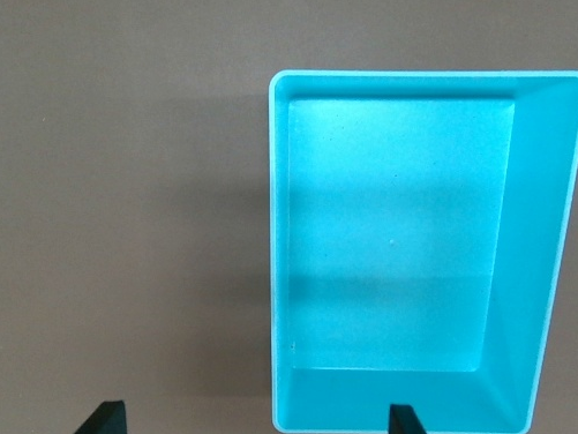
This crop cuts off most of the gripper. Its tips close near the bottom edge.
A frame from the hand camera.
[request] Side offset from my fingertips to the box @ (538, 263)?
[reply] About 23.0 cm to the right, I think.
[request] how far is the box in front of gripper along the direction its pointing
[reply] 22.9 cm.
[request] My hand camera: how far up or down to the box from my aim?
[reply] About 2.4 cm up.
